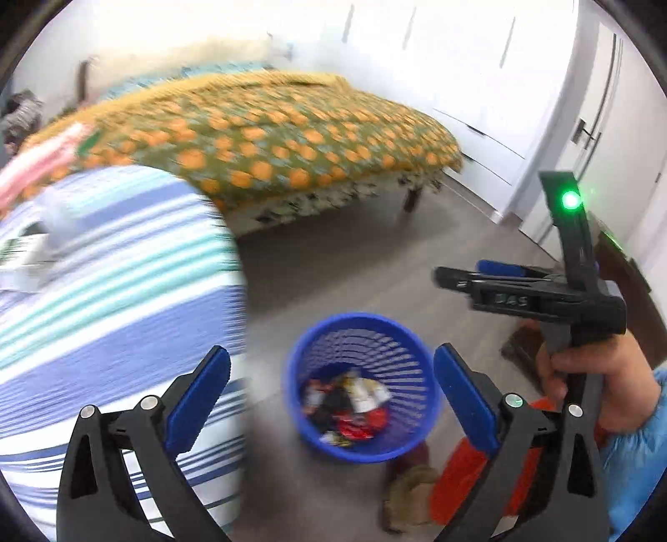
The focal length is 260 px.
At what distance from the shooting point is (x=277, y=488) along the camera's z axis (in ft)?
1.360

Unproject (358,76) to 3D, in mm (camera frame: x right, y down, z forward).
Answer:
(235, -1841, 1777)

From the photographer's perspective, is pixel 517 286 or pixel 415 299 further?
pixel 415 299

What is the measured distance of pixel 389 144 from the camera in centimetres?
68.7

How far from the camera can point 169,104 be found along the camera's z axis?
1.877 ft

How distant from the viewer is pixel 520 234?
1.480m

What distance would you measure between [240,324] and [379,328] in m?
0.340

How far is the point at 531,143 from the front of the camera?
3.407 feet

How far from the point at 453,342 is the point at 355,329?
0.475m

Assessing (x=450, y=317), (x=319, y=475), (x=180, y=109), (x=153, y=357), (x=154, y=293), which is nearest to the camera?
(x=153, y=357)

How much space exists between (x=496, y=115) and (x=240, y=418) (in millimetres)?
1872

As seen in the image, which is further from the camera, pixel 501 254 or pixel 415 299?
pixel 501 254

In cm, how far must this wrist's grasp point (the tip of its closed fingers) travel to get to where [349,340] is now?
37.0

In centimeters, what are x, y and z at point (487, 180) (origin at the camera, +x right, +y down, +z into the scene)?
(104.6, -67.3, 141.0)

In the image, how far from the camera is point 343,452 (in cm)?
28.3

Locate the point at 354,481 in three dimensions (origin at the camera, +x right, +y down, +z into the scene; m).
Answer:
(0.050, 0.466, 0.453)

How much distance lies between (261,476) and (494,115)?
2041 millimetres

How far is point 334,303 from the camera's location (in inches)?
30.52

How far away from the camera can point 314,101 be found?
2.324 ft

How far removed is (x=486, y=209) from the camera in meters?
1.492

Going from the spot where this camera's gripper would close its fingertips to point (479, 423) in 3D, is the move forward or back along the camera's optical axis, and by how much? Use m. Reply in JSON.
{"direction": "back", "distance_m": 0.067}

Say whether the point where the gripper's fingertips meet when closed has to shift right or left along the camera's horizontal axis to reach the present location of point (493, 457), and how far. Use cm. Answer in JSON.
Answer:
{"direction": "right", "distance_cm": 4.3}

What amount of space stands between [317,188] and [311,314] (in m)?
0.352

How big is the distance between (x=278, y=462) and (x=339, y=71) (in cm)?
284.9

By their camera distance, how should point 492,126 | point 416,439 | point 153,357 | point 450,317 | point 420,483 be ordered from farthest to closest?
point 492,126
point 450,317
point 420,483
point 416,439
point 153,357

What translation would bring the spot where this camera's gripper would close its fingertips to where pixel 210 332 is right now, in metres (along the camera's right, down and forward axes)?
(-0.079, -0.001, 0.019)

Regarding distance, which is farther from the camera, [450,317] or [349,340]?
[450,317]
